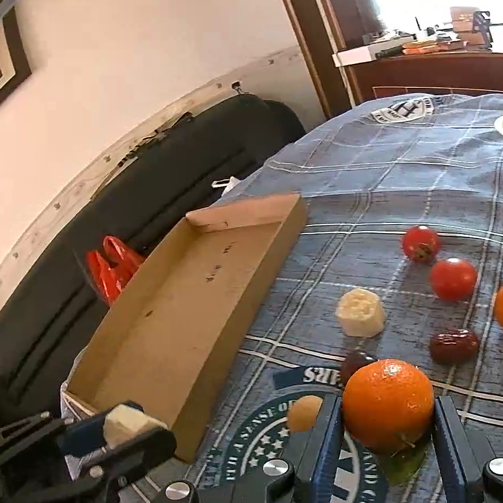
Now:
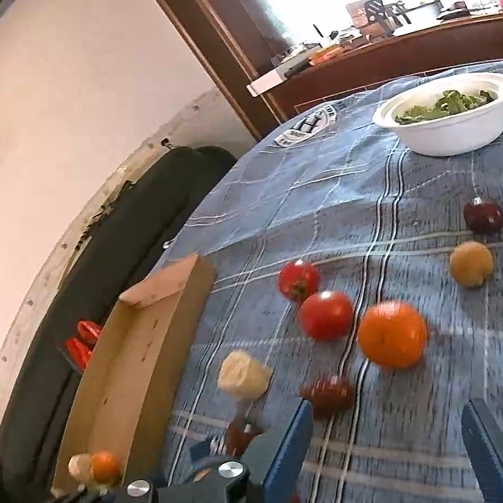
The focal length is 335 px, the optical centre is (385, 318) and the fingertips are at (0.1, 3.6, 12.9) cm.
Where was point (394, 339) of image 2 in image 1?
out of view
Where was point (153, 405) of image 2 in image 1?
[235, 323]
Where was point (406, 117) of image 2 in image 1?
out of view
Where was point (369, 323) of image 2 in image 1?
out of view
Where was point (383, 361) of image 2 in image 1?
out of view
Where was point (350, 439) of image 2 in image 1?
[472, 385]
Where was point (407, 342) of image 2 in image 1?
out of view
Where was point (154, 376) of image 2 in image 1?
[243, 295]
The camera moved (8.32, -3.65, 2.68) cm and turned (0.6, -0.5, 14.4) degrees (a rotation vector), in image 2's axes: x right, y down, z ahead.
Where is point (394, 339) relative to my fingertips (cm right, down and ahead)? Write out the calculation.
In image 1: out of view, so can't triangulate
Depth by eye ≈ 16.6 cm
Right of the camera = (x - centre x) * depth / focal length = (394 - 385) * 16.6 / 335 = 0.4 cm
Down from the camera = (y - centre y) * depth / focal length = (339 - 318) * 16.6 / 335 = 1.0 cm
From the fingertips = (right, down, depth) - fingertips = (0.4, 1.0, 16.6) - (0.1, 3.6, 12.9) = (0.3, -2.6, 3.7) cm
Is that point where the fingertips would close? no
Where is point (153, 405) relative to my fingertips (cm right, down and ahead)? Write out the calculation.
In image 1: (235, 323)
Lens distortion: too large to triangulate
Depth by eye ≈ 22.7 cm
Right of the camera ≈ -19.8 cm
Down from the camera ≈ 7.4 cm
From the fingertips = (right, down, depth) - fingertips = (-19.8, 7.4, 22.7) - (0.1, 3.6, 12.9) = (-19.9, 3.8, 9.8) cm
Is that point where the fingertips would close? no
